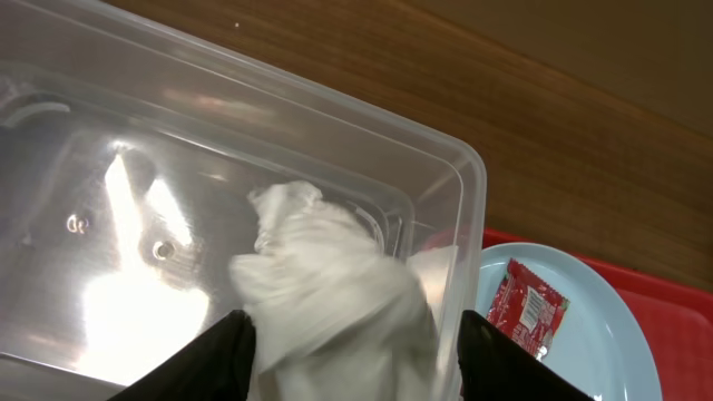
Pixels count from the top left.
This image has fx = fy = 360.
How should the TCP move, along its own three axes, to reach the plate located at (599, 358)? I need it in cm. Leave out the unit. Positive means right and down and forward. (+18.3, +15.2, +12.0)
